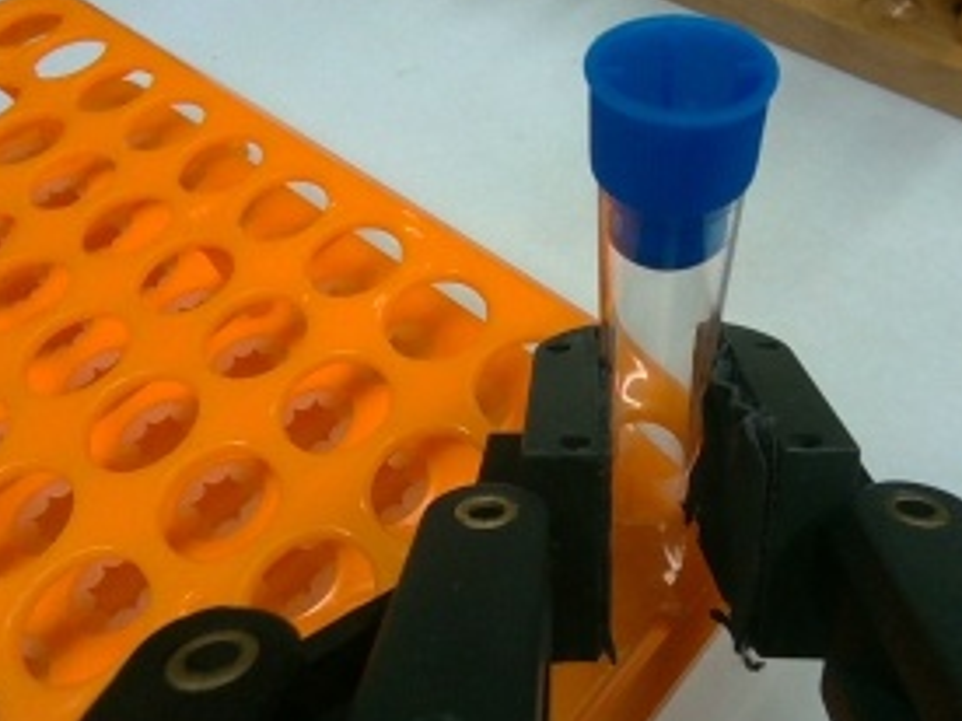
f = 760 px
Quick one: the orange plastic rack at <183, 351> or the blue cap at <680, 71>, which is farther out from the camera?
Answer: the orange plastic rack
